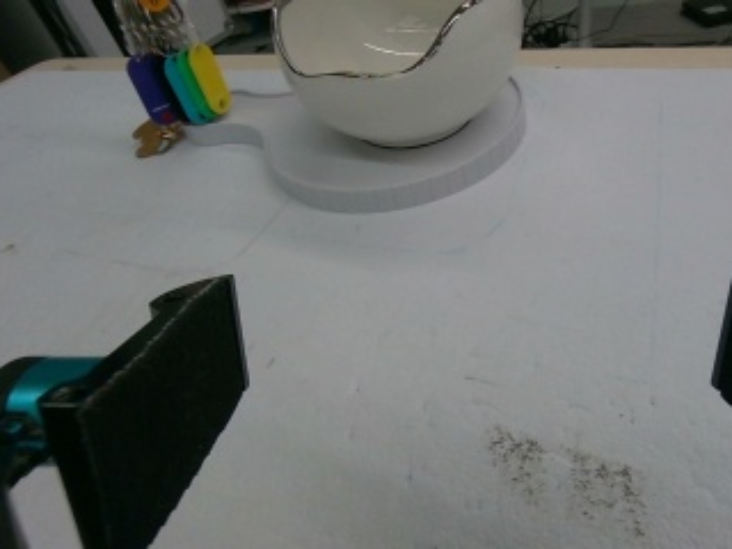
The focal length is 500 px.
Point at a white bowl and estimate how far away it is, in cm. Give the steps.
Position in the image: (412, 97)
Endpoints: (287, 73), (508, 73)
Size in pixels = 508 - 287 = 221 px
True size ≈ 11.5 cm
Distance from the camera = focal length · true size / size in pixels = 500 · 11.5 / 221 = 26.0 cm
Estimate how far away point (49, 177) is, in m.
0.37
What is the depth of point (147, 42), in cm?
31.6
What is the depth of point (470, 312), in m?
0.21
